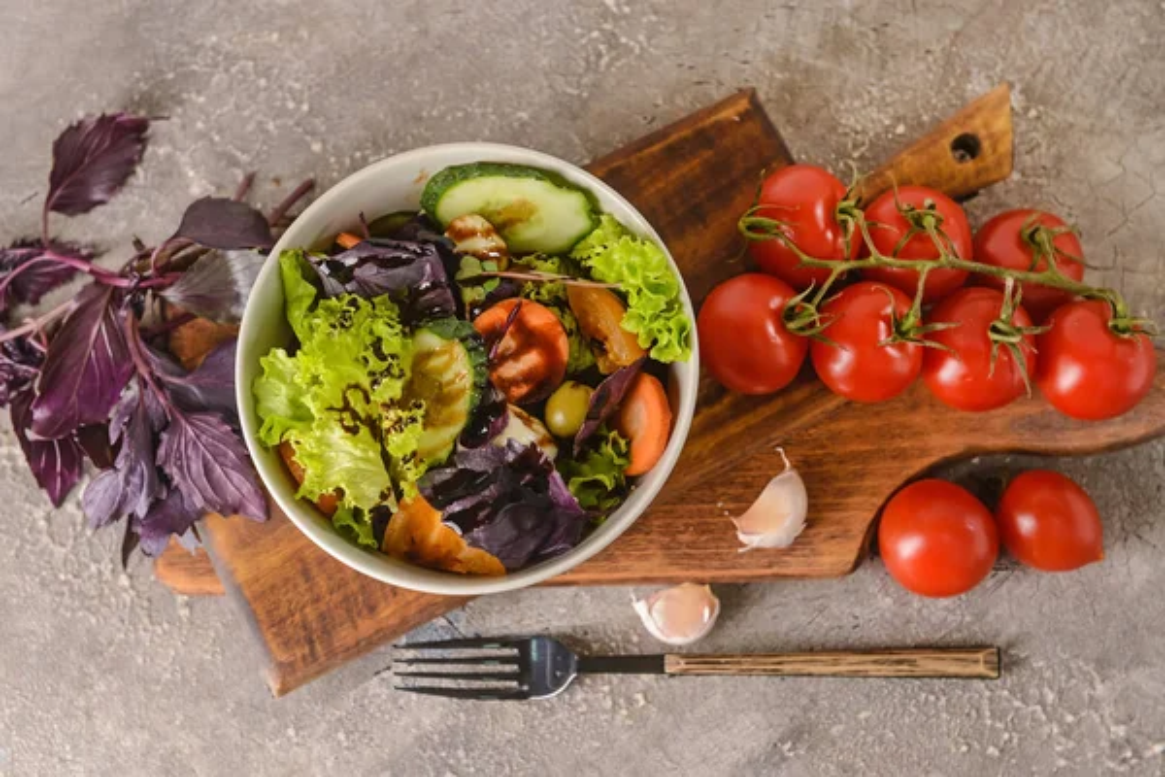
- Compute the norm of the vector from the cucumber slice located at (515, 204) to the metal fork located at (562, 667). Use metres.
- 0.188 m
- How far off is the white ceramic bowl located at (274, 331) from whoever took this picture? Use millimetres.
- 492 mm
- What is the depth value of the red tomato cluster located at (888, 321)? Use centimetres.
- 52.1 cm
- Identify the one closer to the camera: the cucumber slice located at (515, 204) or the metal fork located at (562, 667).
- the cucumber slice
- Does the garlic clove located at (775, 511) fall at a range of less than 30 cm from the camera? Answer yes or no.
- no
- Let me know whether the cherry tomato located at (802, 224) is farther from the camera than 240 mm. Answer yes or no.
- yes
